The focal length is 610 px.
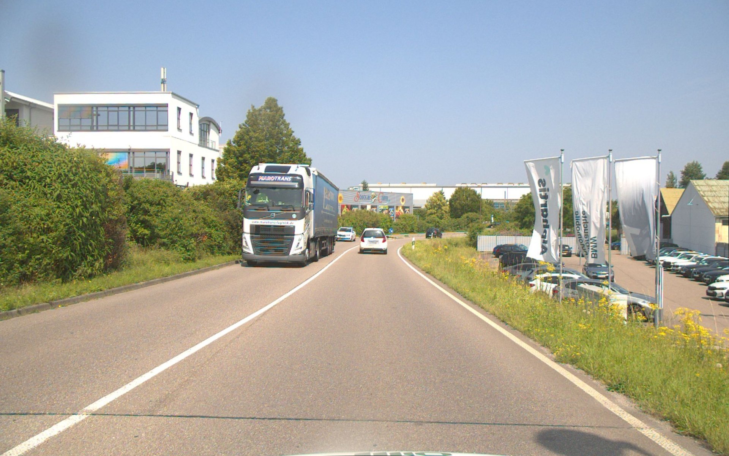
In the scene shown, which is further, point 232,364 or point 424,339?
point 424,339

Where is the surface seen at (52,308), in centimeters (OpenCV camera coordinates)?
(-600, 152, 1159)

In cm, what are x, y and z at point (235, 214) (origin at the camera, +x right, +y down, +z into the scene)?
(-630, -43, 2875)

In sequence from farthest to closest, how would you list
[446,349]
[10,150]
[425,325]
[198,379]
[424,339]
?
[10,150] > [425,325] > [424,339] > [446,349] > [198,379]

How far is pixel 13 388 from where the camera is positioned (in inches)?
233

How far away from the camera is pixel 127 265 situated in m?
17.3

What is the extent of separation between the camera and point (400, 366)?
695 centimetres

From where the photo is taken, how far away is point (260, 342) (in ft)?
27.1

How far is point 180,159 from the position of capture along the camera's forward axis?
62.5 meters

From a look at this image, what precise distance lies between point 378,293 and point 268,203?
37.7 ft

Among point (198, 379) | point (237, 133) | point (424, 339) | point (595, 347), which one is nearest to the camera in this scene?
point (198, 379)

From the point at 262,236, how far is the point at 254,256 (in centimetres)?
79

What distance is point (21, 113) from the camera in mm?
60954

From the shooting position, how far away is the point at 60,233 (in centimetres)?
1349

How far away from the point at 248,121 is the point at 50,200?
34.4 meters

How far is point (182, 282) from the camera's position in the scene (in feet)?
57.8

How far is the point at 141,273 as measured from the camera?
17.2 m

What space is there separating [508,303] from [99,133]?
5818 centimetres

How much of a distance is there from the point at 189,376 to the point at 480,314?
629cm

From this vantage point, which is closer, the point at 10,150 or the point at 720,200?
the point at 10,150

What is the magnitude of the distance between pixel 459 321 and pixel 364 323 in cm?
170

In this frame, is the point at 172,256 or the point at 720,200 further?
the point at 720,200

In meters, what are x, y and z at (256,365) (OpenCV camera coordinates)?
(-1.27, 1.50, 6.82)
